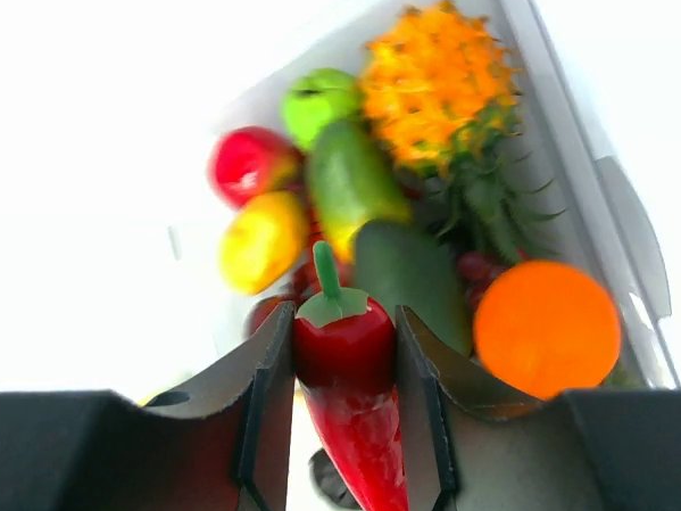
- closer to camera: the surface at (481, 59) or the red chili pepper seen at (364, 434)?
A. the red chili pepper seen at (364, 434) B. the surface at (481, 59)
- A
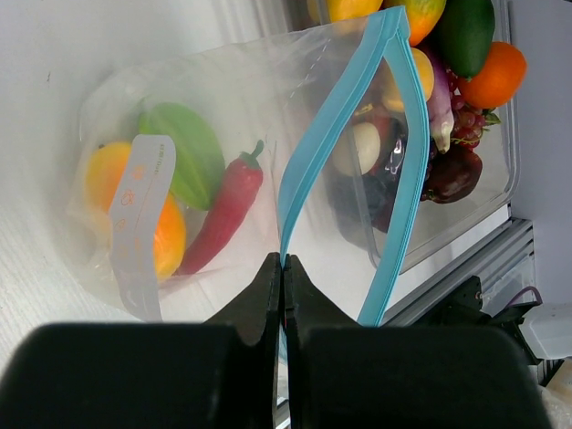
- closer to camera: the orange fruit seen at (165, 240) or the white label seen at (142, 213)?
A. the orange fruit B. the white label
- B
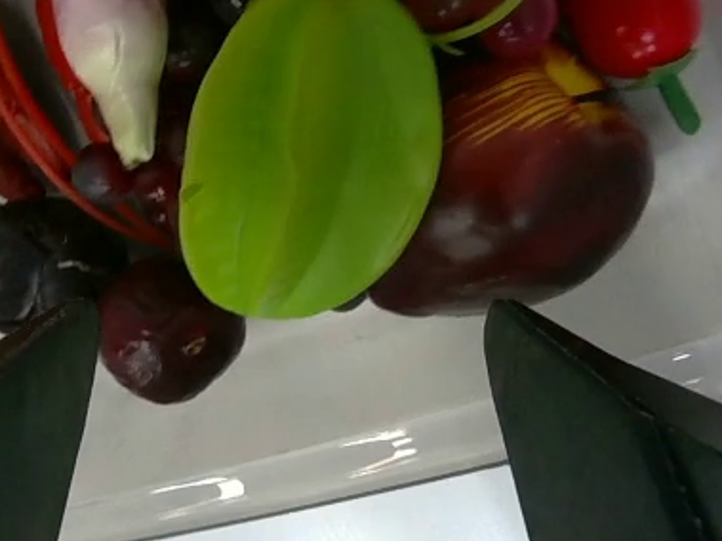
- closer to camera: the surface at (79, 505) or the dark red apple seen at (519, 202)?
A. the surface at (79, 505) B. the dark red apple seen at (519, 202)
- B
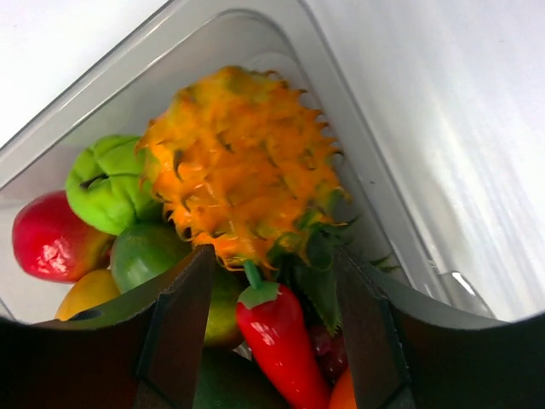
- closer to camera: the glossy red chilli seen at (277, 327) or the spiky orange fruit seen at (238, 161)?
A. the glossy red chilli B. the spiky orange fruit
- B
